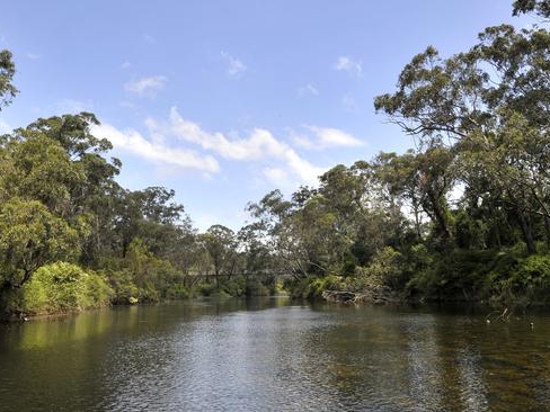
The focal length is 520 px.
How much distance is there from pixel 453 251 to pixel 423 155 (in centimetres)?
915

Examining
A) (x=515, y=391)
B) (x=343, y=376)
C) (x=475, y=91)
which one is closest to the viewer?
(x=515, y=391)

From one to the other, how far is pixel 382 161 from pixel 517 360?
163ft

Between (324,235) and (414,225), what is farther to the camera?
(324,235)

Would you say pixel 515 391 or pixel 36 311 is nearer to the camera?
pixel 515 391

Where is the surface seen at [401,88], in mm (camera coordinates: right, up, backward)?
(9999, 9276, -40538)

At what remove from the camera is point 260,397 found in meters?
12.1

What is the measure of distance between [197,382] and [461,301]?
35.2 metres

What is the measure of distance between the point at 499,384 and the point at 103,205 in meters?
63.0

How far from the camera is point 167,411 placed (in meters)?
11.0

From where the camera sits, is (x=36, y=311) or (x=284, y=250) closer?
(x=36, y=311)

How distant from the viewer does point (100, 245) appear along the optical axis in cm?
7103

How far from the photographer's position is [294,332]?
84.9 feet

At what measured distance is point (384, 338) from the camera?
70.9 feet

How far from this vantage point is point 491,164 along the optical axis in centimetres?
2959

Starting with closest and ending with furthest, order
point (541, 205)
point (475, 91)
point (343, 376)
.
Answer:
point (343, 376), point (541, 205), point (475, 91)

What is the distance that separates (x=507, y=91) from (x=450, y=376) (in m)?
29.5

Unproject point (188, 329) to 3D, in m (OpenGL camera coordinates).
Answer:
(-4.85, -6.97, -29.58)

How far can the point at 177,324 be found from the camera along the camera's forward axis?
32.8m

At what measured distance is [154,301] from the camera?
7210cm

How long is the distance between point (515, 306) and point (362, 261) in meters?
33.2

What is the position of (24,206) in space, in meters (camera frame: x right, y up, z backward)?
(-14.45, -0.03, -30.68)

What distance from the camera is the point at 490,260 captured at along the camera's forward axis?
42.6 metres
